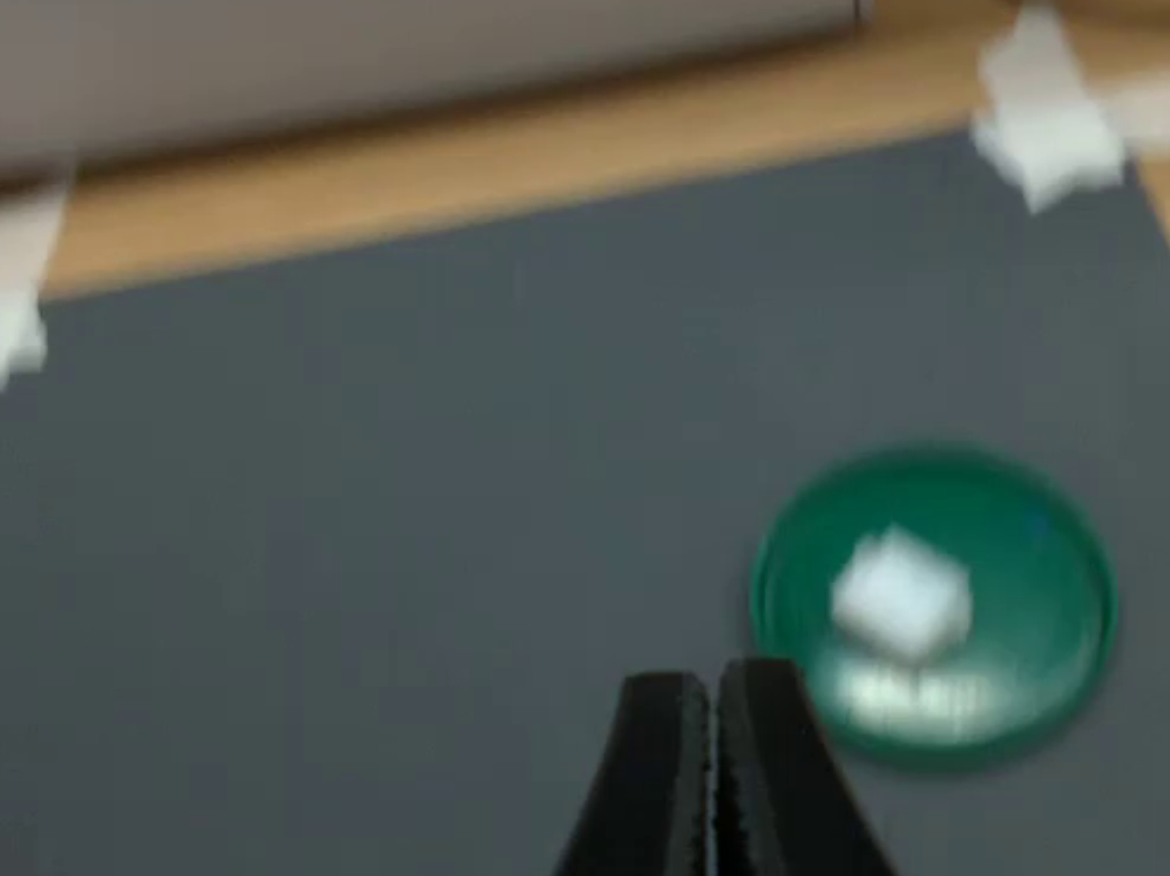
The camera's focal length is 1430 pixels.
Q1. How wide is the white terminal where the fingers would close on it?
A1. 0.032 m

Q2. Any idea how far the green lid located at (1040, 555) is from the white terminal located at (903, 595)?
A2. 0.035 m

